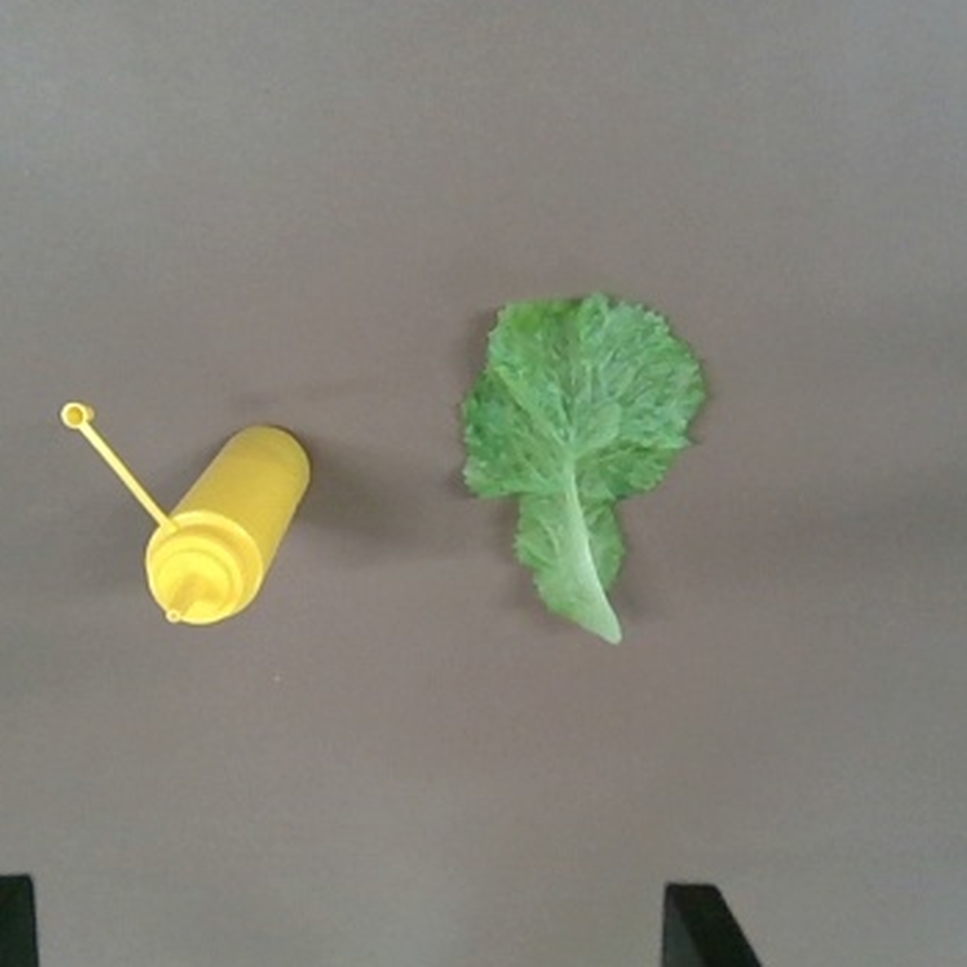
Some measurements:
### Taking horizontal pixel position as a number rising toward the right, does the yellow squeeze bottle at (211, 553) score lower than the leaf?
yes

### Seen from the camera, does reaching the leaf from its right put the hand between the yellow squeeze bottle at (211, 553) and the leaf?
no

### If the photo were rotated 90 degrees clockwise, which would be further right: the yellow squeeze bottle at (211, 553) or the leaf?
the leaf

